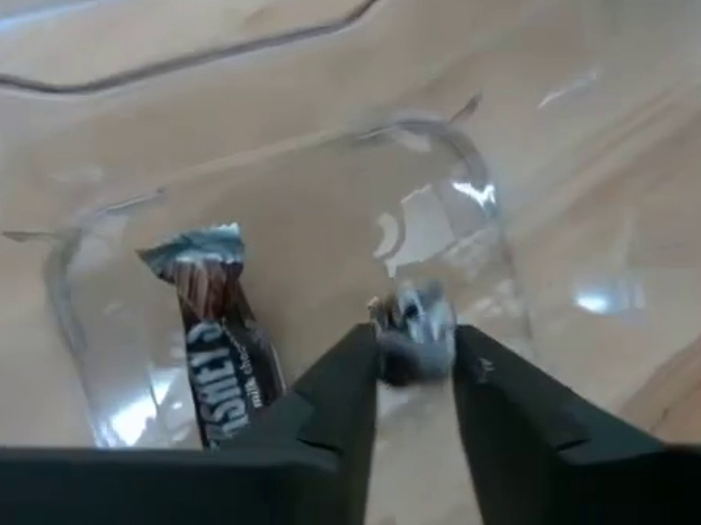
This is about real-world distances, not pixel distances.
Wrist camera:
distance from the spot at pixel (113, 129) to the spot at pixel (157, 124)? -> Roughly 0.5 inches in a straight line.
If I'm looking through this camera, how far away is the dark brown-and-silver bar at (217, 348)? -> It's roughly 5.8 inches from the lens.
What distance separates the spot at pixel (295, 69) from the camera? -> About 6.4 inches from the camera.
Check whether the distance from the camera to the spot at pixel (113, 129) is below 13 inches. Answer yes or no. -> yes
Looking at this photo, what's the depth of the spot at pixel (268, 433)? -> I'd estimate 2.5 inches.
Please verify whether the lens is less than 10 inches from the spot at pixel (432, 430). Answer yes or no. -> yes
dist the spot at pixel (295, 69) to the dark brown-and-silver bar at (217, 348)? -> Approximately 3.5 inches.
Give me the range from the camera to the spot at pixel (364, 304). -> Close to 6.6 inches.
